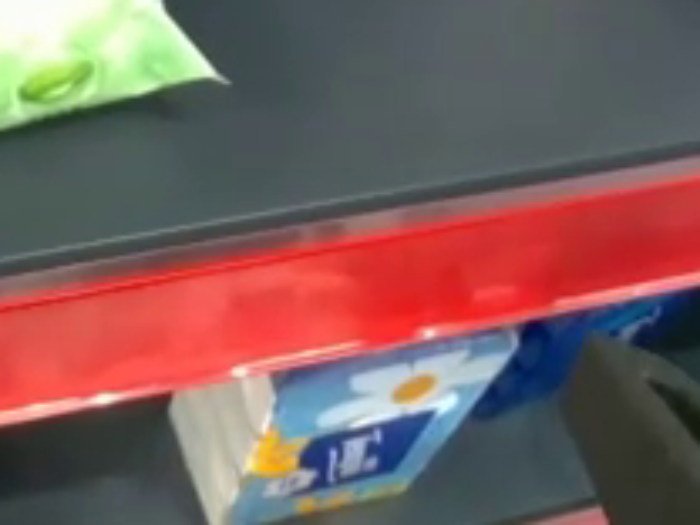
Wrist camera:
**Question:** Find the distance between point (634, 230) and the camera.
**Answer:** 37.8 cm

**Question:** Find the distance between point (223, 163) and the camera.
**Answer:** 33.3 cm

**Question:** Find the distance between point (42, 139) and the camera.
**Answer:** 32.1 cm

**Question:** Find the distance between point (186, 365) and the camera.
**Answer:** 32.5 cm

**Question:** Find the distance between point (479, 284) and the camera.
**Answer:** 36.2 cm

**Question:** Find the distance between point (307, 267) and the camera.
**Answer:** 32.8 cm

